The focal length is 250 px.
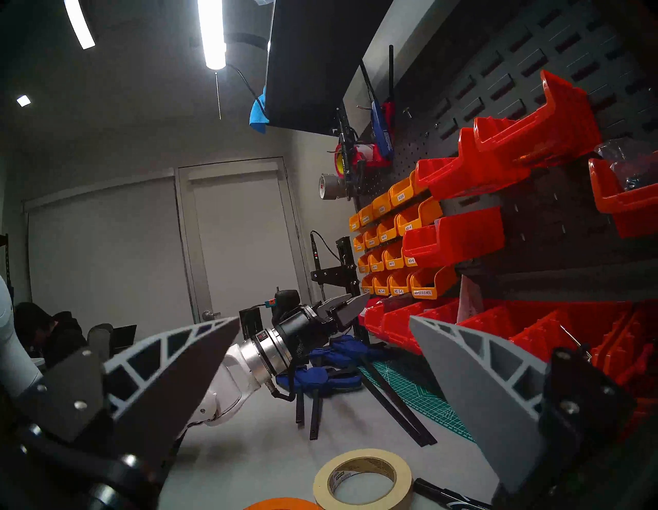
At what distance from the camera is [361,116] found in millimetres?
1038

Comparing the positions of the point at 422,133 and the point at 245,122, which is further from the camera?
the point at 245,122

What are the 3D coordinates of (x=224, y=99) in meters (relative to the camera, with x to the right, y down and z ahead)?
(-1.002, -1.532, 2.315)

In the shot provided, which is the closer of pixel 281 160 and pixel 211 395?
pixel 211 395

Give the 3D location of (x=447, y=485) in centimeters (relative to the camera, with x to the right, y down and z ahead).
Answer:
(14.1, 26.8, 23.0)

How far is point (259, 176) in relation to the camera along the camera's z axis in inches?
99.53

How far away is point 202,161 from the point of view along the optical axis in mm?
2395

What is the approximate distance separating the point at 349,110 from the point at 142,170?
87.08 inches

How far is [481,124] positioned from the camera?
0.271 metres

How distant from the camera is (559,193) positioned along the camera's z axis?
311mm

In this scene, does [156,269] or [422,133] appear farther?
[156,269]

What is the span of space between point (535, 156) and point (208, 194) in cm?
258.2

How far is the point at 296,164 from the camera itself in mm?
2409

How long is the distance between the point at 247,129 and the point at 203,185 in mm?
774

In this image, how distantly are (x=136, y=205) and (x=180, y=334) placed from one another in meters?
2.801

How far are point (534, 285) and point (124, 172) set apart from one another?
3068 millimetres

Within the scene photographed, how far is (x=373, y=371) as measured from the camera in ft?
1.805

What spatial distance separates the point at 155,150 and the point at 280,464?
2876 millimetres

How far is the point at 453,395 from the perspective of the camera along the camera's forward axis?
79mm

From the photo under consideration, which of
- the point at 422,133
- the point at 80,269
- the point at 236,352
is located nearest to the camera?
the point at 236,352

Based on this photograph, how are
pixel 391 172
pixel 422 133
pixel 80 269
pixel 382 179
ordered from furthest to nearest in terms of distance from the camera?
pixel 80 269, pixel 382 179, pixel 391 172, pixel 422 133

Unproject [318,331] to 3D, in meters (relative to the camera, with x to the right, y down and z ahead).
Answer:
(-0.011, 0.125, 0.395)

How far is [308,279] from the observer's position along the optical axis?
8.132ft
